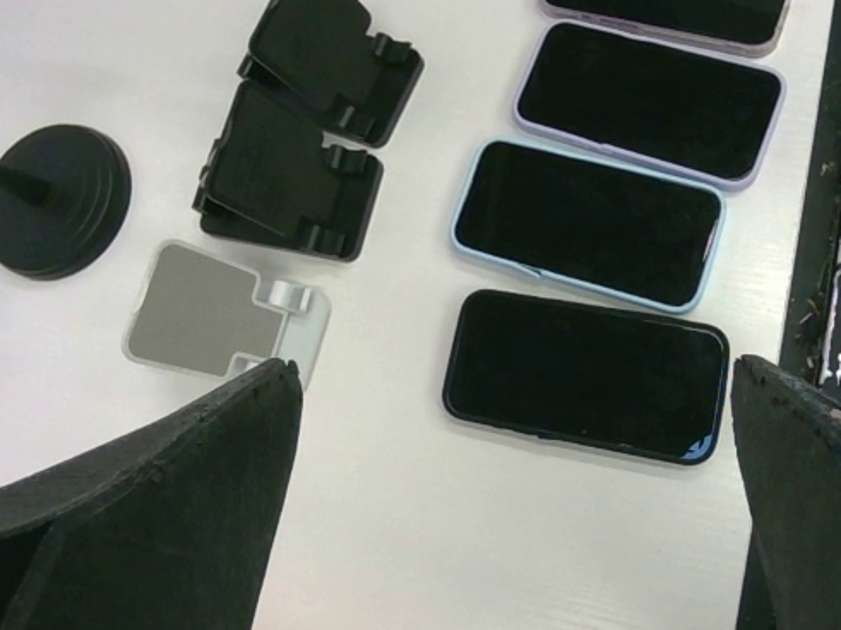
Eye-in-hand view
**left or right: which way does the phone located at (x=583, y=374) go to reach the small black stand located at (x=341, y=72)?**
Left

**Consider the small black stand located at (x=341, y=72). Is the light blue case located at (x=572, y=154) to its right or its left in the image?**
Right

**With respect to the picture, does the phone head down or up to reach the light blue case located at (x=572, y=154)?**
Up

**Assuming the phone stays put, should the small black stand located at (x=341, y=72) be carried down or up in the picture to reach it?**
Down

